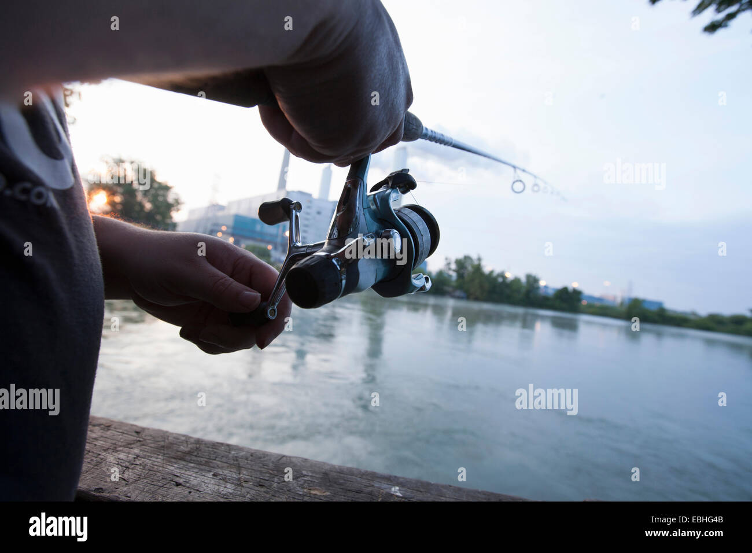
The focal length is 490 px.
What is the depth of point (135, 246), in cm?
74.0
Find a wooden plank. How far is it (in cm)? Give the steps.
Pixel: (230, 471)
Edges: (85, 459), (522, 498)
Size in pixels = sqrt((522 - 85)**2 + (498 - 459)**2) = 439 px
Physical size ~ 77.3 cm
Depth = focal length * physical size / size in pixels = 490 * 77.3 / 439 = 86.3 cm
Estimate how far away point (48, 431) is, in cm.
39.2
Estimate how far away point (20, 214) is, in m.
0.378
